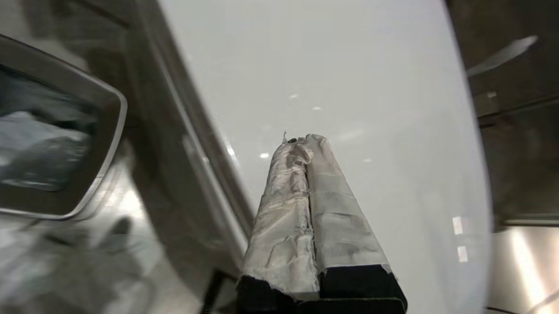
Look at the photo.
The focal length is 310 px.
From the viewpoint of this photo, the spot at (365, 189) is 33 cm away.
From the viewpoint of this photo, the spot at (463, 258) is 39 cm away.
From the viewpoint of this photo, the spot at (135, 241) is 62 cm away.
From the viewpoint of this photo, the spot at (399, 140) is 37 cm away.
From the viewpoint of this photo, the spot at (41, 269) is 54 cm away.
